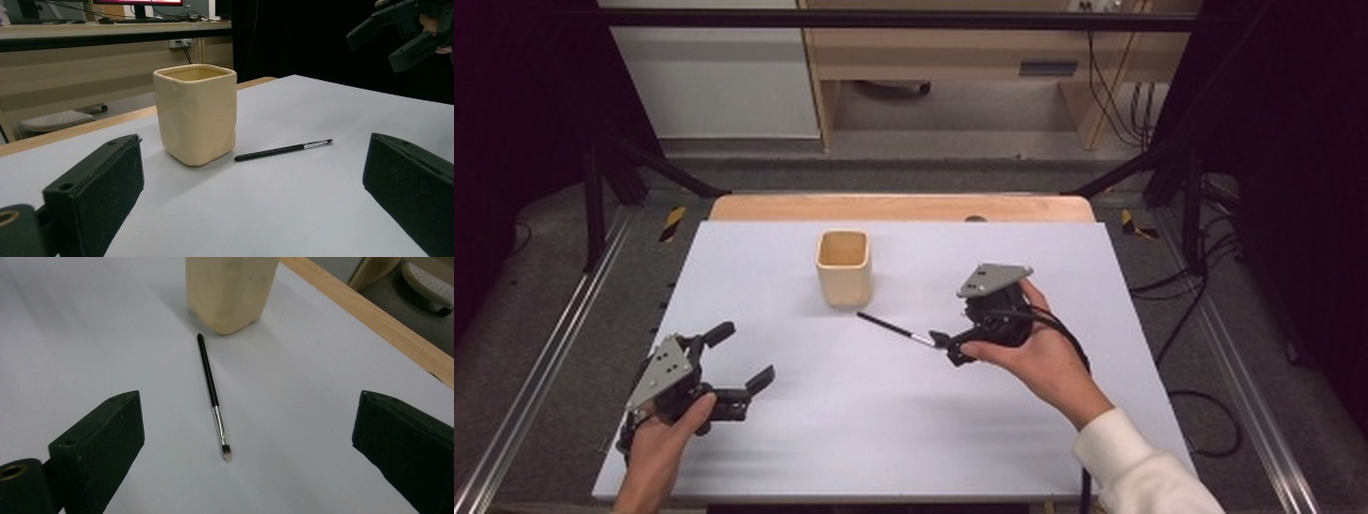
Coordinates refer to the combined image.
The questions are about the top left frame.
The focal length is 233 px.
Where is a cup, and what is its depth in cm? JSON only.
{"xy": [196, 121], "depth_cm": 25.5}
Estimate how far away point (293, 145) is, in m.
0.326
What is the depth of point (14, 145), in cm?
37.1
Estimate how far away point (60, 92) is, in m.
1.228
